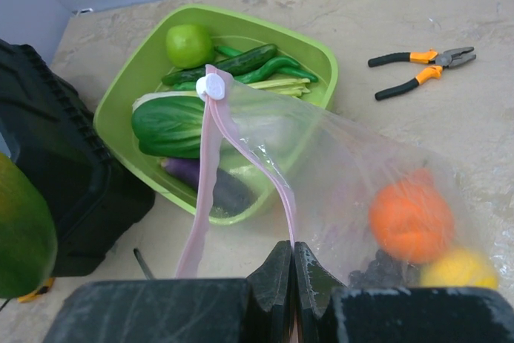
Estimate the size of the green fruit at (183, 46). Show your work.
True size ≈ 7.6 cm
Endpoints: (166, 46), (213, 46)
Apparent size = 213 − 166 = 47 px
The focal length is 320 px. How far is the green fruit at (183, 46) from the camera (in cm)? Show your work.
Depth = focal length × true size / apparent size = 320 × 7.6 / 47 = 51.7 cm
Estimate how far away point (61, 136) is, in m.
0.420
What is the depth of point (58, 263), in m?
0.436
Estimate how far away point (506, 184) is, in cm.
37.8
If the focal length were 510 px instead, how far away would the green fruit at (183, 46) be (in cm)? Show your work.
Depth = focal length × true size / apparent size = 510 × 7.6 / 47 = 82.5 cm
